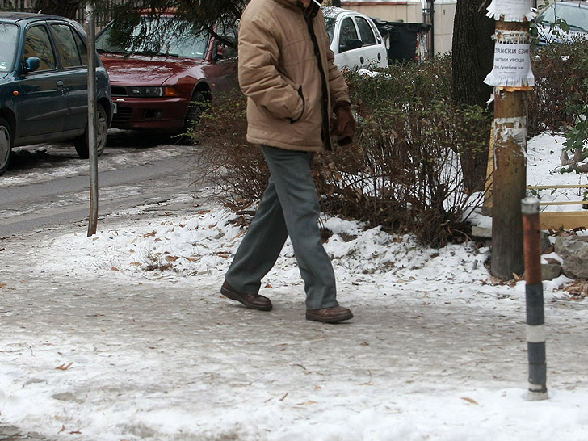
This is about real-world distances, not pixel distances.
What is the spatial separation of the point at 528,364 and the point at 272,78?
2.71m

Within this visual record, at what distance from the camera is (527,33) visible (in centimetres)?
1340

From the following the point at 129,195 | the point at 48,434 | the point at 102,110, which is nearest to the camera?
the point at 48,434

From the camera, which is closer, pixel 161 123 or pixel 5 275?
pixel 5 275

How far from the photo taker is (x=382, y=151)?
14.7 metres

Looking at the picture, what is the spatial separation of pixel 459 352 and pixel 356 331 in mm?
1024

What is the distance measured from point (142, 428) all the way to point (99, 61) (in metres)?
20.8

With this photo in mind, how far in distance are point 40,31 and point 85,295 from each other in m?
14.0

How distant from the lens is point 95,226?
17.2 m

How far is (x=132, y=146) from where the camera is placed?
32437 mm

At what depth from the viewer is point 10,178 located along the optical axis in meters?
25.8

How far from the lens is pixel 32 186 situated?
24679mm

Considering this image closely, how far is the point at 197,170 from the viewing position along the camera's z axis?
17840mm

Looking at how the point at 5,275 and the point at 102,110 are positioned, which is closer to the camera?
the point at 5,275

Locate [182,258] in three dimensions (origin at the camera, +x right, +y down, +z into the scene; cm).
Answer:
(-80, 27, 1575)

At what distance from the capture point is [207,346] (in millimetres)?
11459

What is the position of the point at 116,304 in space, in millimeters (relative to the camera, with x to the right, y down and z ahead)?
(-1097, 517, 13582)

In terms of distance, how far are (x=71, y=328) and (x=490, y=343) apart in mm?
2448

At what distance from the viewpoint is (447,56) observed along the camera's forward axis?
25.0 metres

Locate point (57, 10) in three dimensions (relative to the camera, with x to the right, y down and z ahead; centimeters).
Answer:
(-411, -365, 3820)

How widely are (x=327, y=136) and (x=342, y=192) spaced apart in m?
3.06

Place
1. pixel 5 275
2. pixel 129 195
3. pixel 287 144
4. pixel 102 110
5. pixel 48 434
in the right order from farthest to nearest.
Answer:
pixel 102 110
pixel 129 195
pixel 5 275
pixel 287 144
pixel 48 434
